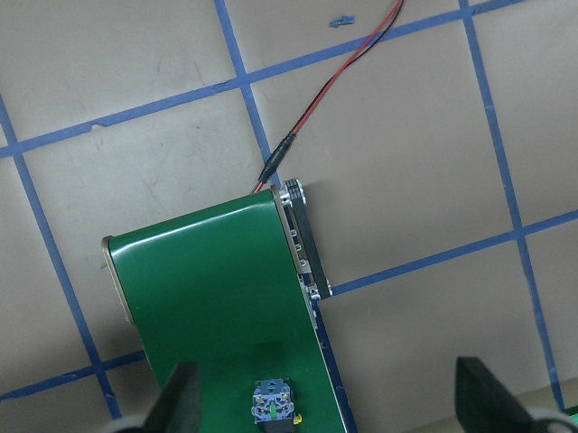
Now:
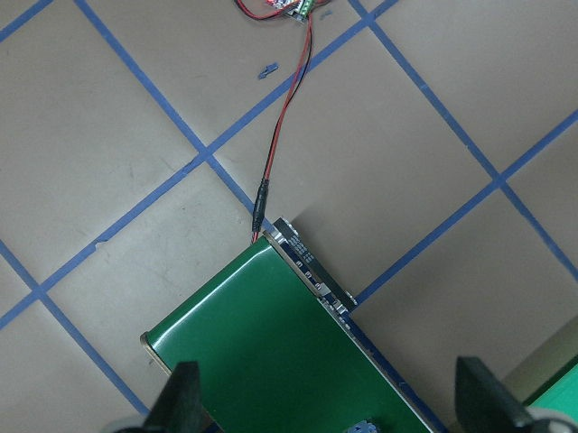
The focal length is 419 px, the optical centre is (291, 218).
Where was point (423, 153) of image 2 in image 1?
[459, 174]
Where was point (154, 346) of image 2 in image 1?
[114, 254]
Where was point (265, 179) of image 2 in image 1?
[293, 133]
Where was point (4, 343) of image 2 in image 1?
out of view
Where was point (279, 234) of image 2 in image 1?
[286, 195]
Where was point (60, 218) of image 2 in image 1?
[66, 83]
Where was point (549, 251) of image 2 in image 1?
[534, 320]
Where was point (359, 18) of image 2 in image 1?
[457, 8]
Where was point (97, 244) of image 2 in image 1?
[94, 126]
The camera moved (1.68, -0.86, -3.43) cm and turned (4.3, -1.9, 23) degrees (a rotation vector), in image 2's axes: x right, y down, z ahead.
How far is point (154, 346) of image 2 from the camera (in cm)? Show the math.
In image 1: (114, 254)
Lens distortion: small
With the camera's turn undone = (114, 254) rotated by (-4.3, 1.9, -23) degrees = (162, 349)
Parallax in x = 162 - 154 = 8 px, too small to triangulate
Depth: about 39.8 cm
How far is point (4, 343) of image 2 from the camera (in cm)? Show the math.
In image 1: out of view, so can't triangulate
Depth: about 46.2 cm
